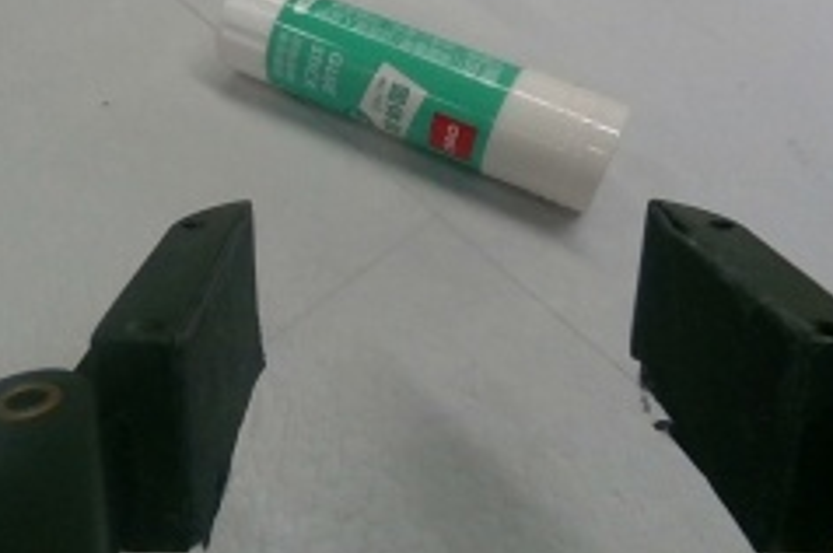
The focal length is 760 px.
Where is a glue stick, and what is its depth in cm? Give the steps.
Location: (470, 106)
Endpoints: (226, 8), (607, 160)
Span in pixels = √((607 - 226)² + (160 - 8)²) = 410 px
True span ≈ 9.4 cm
Distance from the camera = focal length × true span / span in pixels = 760 × 9.4 / 410 = 17.4 cm
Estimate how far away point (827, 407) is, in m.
0.067
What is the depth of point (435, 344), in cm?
15.4
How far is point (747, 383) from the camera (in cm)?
7.5
